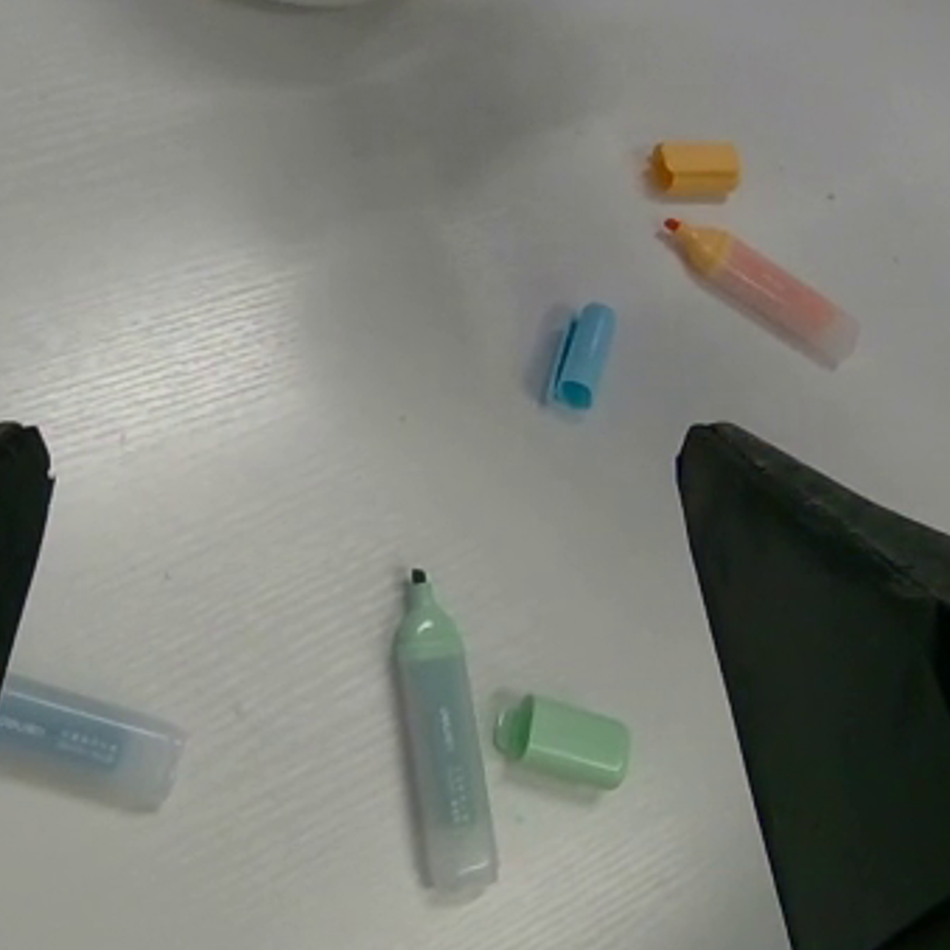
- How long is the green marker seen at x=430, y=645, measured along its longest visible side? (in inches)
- 4.0 inches
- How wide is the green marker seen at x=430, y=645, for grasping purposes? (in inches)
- 0.9 inches
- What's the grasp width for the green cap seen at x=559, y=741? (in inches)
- 0.9 inches
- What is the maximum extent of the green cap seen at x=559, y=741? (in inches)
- 1.8 inches
